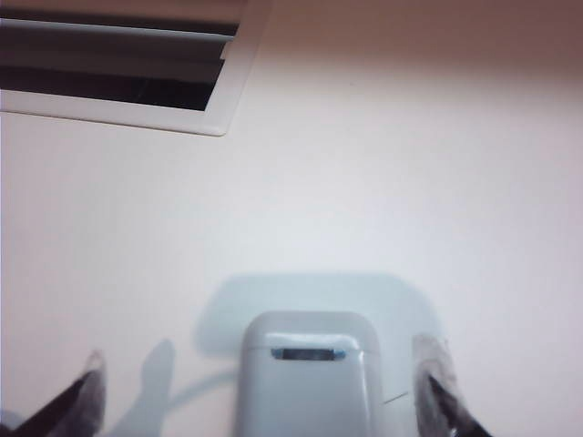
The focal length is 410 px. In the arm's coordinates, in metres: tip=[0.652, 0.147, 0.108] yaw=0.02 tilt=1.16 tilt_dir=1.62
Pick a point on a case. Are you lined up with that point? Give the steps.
Case: pixel (309, 378)
Where the gripper would land, going straight down: (272, 401)
Error right in the image ≈ 0.010 m
Error up in the image ≈ 0.006 m
Image right, in the arm's axes = (cos(yaw), sin(yaw)) = (cos(0.02), sin(0.02)) = (1.000, 0.020)
Image up, in the arm's axes = (-sin(yaw), cos(yaw)) = (-0.020, 1.000)
Move = error right · image right + error up · image up = 0.010 · (1.000, 0.020) + 0.006 · (-0.020, 1.000) = (0.010, 0.006) m
New position = tip + move = (0.652, 0.147) + (0.010, 0.006) = (0.662, 0.153) m
Distance to move = √(0.010² + 0.006²) = 0.012 m
Lined up (within 0.02 m)? 0.012 < 0.02, so yes
